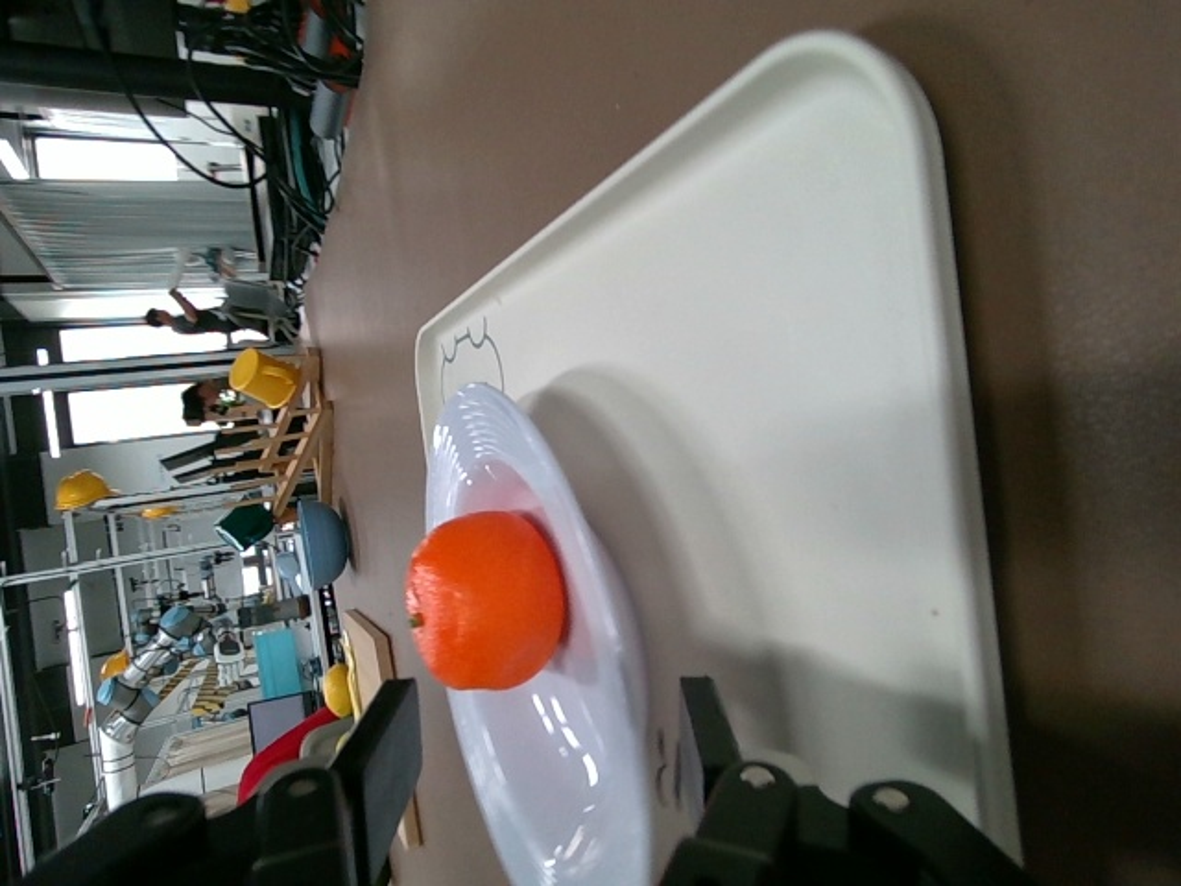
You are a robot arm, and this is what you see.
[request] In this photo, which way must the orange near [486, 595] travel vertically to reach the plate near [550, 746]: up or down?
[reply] down
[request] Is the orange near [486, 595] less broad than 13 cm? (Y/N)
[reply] Y
